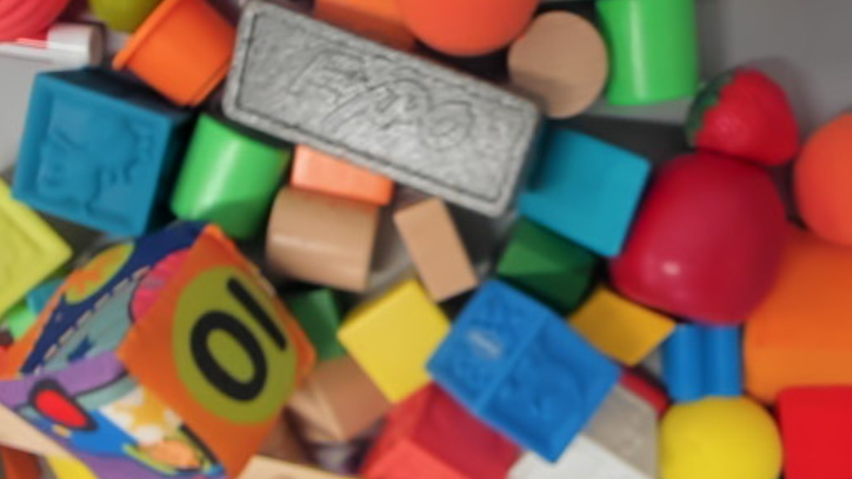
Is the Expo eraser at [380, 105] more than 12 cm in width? no
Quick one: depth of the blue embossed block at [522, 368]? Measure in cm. approx. 35.4 cm
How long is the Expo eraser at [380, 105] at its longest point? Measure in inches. approx. 5.0 in
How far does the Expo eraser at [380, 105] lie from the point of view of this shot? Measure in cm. approx. 34.5 cm
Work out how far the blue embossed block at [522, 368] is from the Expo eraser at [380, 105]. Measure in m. approx. 0.122 m
